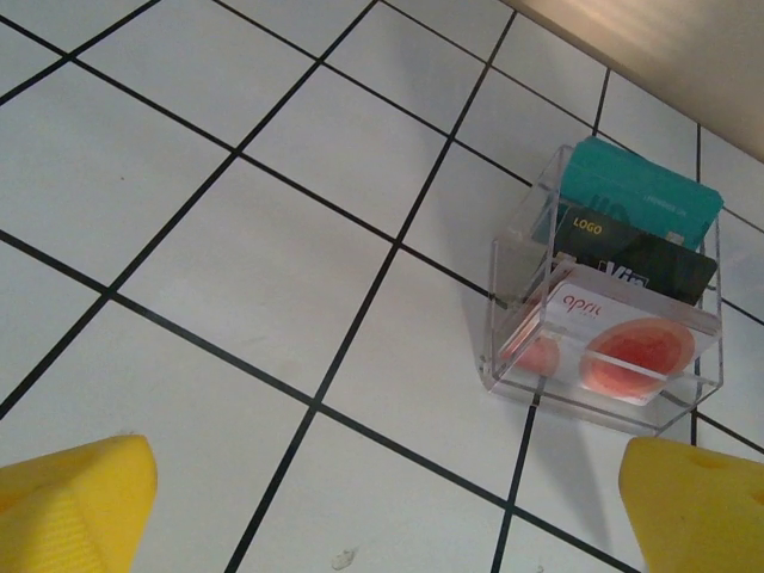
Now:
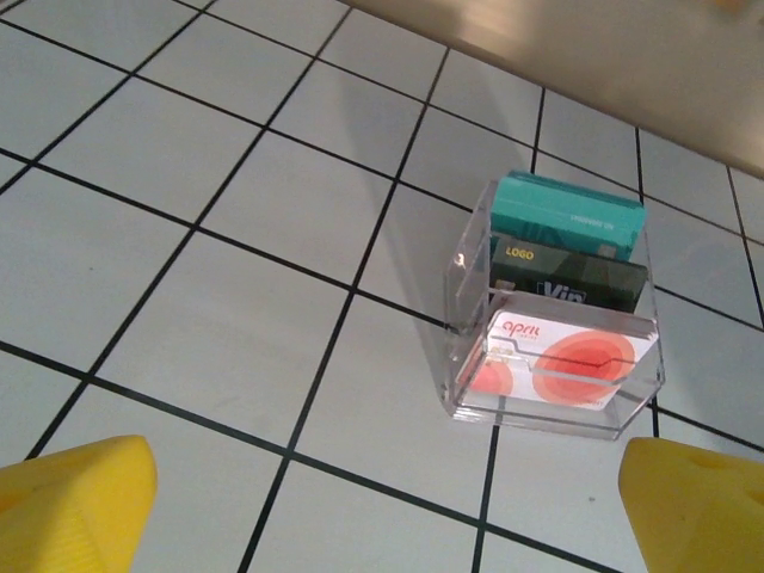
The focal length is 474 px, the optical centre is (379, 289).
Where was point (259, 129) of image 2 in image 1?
[313, 62]
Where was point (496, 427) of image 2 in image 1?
[532, 408]
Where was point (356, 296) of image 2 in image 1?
[400, 251]
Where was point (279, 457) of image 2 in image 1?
[305, 407]
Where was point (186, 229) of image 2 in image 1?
[227, 153]
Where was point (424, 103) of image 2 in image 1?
[486, 63]
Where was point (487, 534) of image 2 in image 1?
[514, 517]
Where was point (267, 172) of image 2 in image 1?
[318, 108]
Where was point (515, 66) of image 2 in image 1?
[580, 42]
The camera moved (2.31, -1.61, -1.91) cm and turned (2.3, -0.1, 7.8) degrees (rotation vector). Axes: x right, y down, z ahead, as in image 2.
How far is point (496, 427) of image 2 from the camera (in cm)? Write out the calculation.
Same point in image 1: (532, 408)
Lens distortion: small
Without the rotation = (532, 408) rotated by (-2.3, 0.1, -7.8) degrees = (551, 406)
Parallax in x = 551 − 496 = 55 px
Pixels from centre = 551 − 379 = 172 px
Depth = (focal length × move right − pixels from centre × move ahead) ÷ parallax = (474 × 2.31 − 172 × (-1.91)) ÷ 55 = (1094.94 − (-328.52)) ÷ 55 = 1423.46 ÷ 55 = 25.9 cm
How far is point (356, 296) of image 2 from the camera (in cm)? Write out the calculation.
Same point in image 1: (400, 251)
Lens distortion: small
Without the rotation = (400, 251) rotated by (-2.3, 0.1, -7.8) degrees = (397, 267)
Parallax in x = 397 − 356 = 41 px
Pixels from centre = 397 − 379 = 18 px
Depth = (focal length × move right − pixels from centre × move ahead) ÷ parallax = (474 × 2.31 − 18 × (-1.91)) ÷ 41 = (1094.94 − (-34.38)) ÷ 41 = 1129.32 ÷ 41 = 27.5 cm
